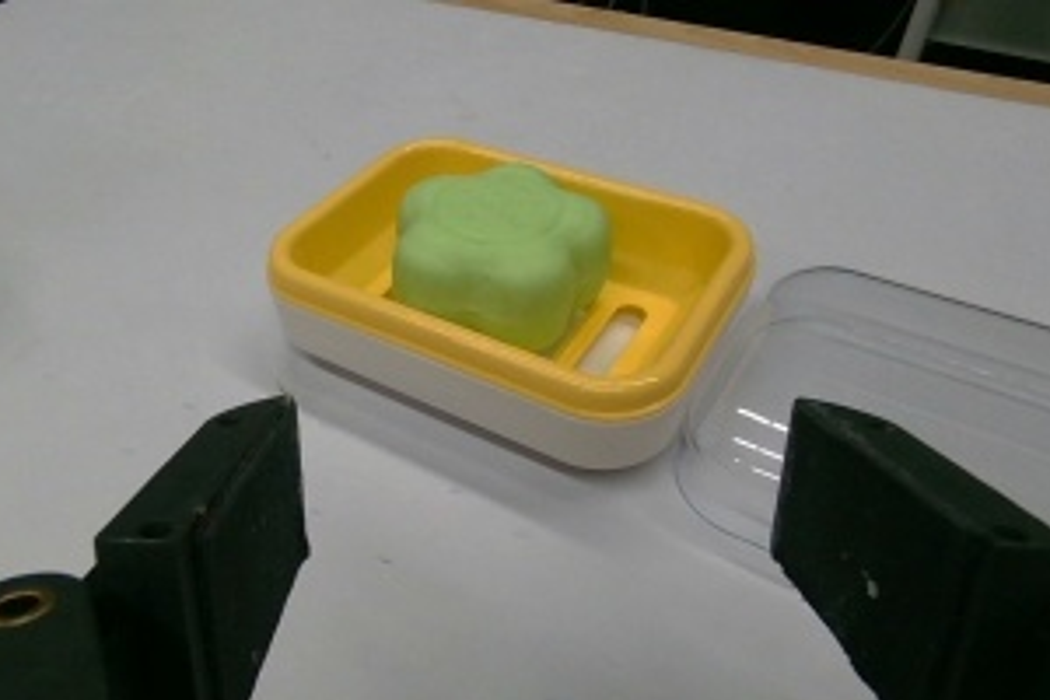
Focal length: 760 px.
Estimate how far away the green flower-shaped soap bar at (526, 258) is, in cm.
22.1
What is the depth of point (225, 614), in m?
0.073
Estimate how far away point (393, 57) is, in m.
0.405
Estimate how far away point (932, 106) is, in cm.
34.0
